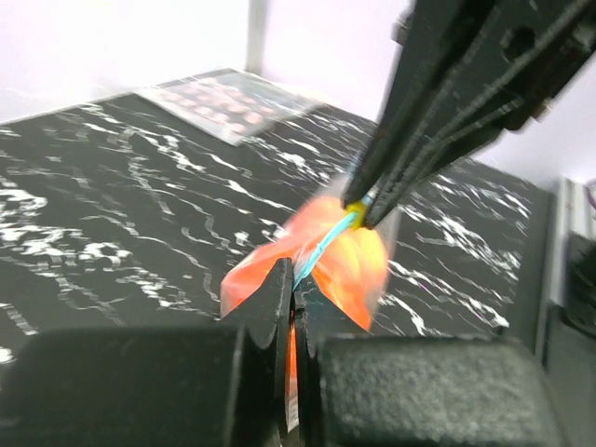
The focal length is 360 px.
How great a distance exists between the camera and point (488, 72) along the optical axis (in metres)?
0.11

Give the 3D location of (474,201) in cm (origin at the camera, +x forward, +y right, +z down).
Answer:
(55.9, 27.1, -3.9)

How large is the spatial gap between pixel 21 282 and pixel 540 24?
1.322 ft

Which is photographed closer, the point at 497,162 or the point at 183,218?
the point at 183,218

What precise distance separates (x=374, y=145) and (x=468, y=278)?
1.108 feet

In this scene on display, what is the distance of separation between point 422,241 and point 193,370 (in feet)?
1.51

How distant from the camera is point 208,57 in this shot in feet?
2.63

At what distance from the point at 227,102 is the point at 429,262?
475 millimetres

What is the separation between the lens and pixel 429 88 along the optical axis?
0.14 m

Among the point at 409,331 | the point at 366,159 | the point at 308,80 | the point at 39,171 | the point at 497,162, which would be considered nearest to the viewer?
the point at 366,159

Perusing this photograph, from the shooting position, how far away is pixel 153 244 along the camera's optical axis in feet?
1.26

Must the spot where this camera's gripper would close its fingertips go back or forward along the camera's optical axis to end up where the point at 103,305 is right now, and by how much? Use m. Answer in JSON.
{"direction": "forward", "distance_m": 0.170}

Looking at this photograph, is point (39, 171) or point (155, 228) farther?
point (39, 171)

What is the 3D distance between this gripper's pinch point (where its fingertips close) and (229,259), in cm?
24.7

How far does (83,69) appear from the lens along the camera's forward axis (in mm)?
588

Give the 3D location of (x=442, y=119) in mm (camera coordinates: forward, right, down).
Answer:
(125, 49, -37)

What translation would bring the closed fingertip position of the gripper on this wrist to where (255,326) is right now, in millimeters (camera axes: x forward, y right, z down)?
(-67, -8, 3)

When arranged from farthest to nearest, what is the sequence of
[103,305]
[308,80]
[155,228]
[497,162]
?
[308,80], [497,162], [155,228], [103,305]

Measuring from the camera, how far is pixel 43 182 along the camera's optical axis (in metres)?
0.44

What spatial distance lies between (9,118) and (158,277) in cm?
40.2

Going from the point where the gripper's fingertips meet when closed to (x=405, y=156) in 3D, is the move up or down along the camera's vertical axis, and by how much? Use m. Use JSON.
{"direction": "up", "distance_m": 0.045}

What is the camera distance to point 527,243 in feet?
1.63

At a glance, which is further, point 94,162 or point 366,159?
point 94,162

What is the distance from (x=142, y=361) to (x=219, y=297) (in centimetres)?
32.4

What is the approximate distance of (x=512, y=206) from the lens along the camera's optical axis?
1.864 ft

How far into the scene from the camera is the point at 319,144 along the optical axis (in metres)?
0.63

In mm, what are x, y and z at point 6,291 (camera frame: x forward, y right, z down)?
(315, -256, 56)
